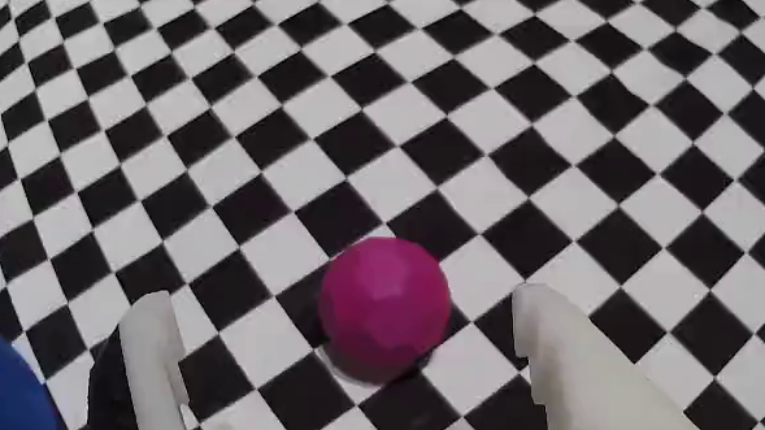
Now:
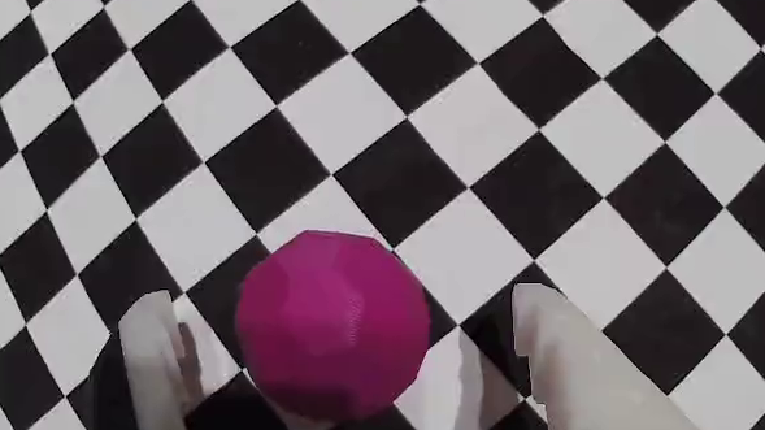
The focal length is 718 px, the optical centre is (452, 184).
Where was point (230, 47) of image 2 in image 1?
[312, 139]
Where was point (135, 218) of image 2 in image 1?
[239, 247]
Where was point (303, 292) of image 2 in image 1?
[371, 264]
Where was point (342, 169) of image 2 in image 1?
[392, 220]
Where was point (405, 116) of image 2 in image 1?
[436, 187]
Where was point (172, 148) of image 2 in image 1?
[267, 202]
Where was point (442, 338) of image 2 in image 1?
[460, 329]
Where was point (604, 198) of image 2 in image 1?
[575, 241]
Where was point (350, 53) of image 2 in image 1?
[398, 146]
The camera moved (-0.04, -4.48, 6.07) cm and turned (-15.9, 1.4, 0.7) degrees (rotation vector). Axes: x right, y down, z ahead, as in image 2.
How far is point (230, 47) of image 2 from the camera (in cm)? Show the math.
In image 1: (312, 139)
Lens distortion: too large to triangulate
Depth ≈ 15.7 cm
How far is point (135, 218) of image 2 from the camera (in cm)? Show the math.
In image 1: (239, 247)
Lens distortion: too large to triangulate
Depth ≈ 14.2 cm
